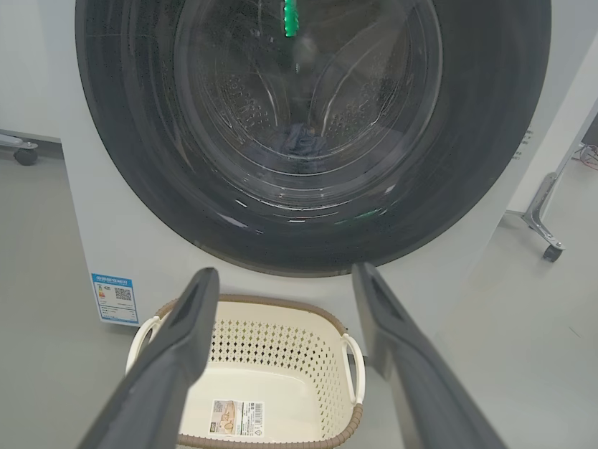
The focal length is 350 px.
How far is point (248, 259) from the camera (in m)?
0.491
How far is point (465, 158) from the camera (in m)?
0.396
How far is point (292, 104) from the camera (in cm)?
45.1
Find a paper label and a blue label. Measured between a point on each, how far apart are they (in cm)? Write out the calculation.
Paper label: pixel (236, 417), depth: about 53.3 cm
Blue label: pixel (114, 297), depth: about 56.1 cm
Gap across the image: about 27.0 cm
Depth gap = 56.1 - 53.3 = 2.8 cm
Total distance = sqrt(gap across the image^2 + depth gap^2) = sqrt(27.0^2 + 2.8^2) = 27.1 cm
